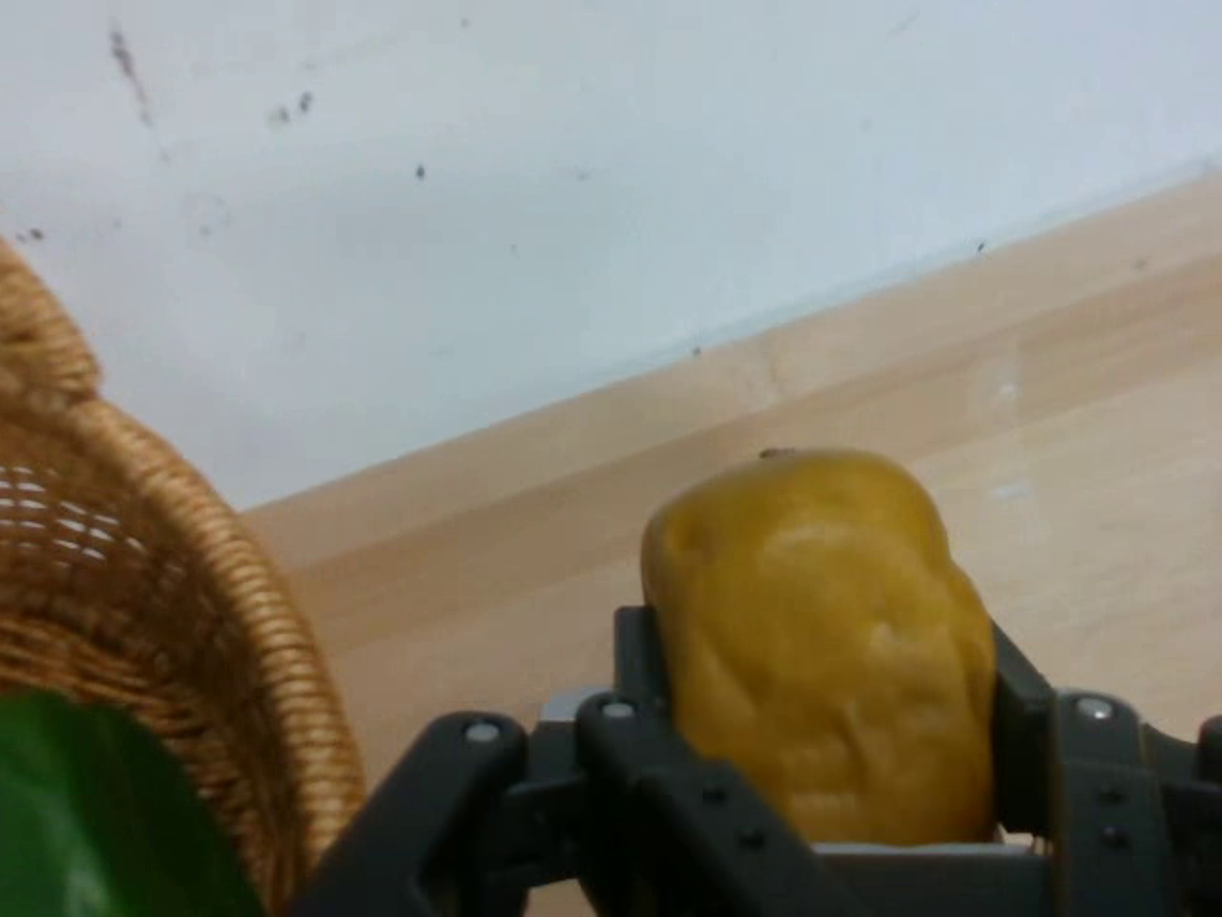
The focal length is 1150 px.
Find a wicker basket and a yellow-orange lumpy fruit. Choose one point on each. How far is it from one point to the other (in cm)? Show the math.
Wicker basket: pixel (151, 631), depth ≈ 26.5 cm
Yellow-orange lumpy fruit: pixel (821, 639), depth ≈ 14.7 cm
Offset in the image plane ≈ 13.2 cm
Depth offset = 26.5 - 14.7 = 11.8 cm
Straight-line distance = sqrt(offset in the image plane^2 + depth offset^2) = sqrt(13.2^2 + 11.8^2) = 17.7 cm
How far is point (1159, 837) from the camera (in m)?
0.101
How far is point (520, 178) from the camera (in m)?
0.320
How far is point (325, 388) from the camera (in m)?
0.309
